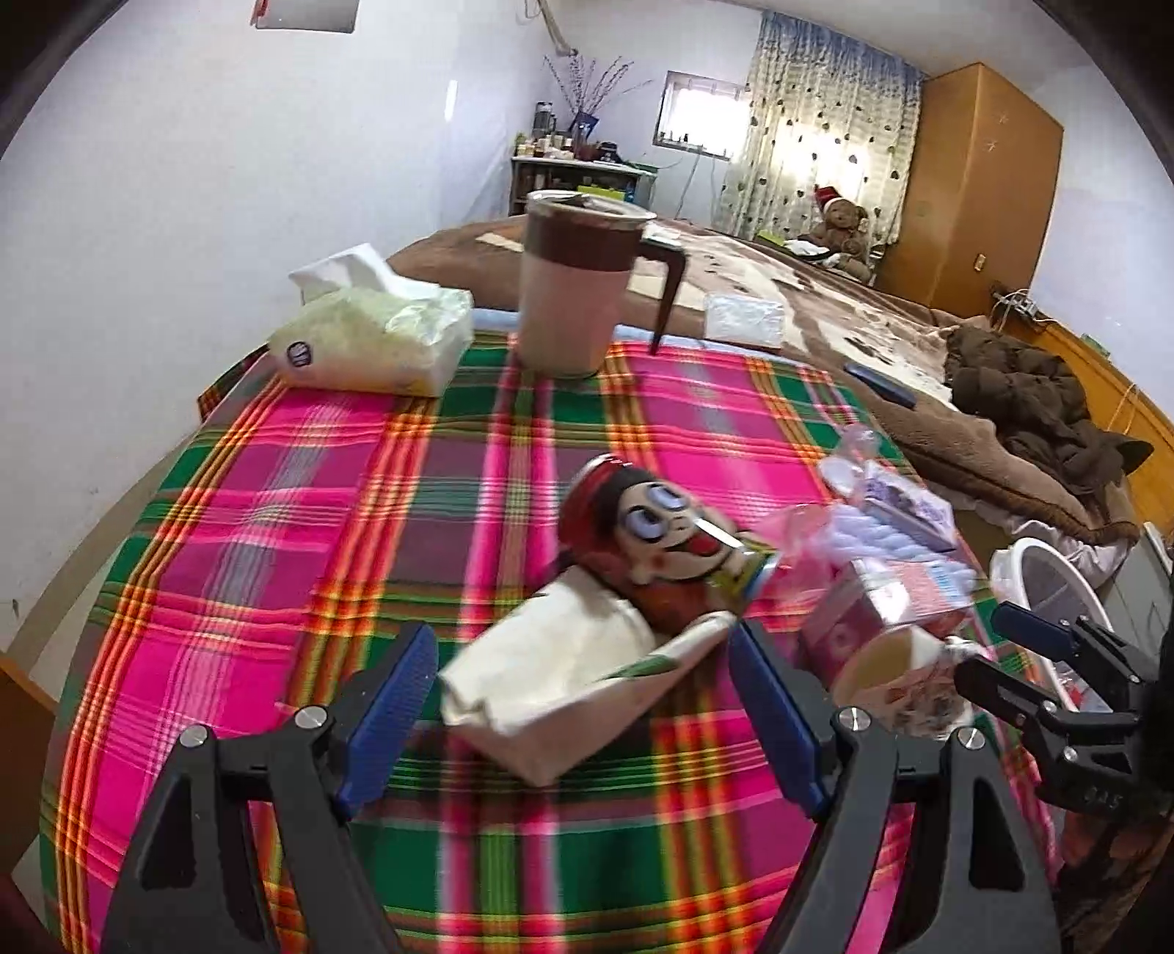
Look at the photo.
Work out how long the cartoon-faced can at x=666, y=551 is. (in cm)

8.2cm.

If you measured straight from the cartoon-faced can at x=666, y=551 to the white paper bag at x=572, y=667 with a ruler, what would you get in cm?

5.4cm.

What would you say the width of the cartoon-faced can at x=666, y=551 is in cm?

4.8cm.

Estimate the distance between the camera and the white paper bag at x=572, y=667. (in cm)

14.3cm.

Can you tell how far the cartoon-faced can at x=666, y=551 is from the camera in cm?

16.2cm.

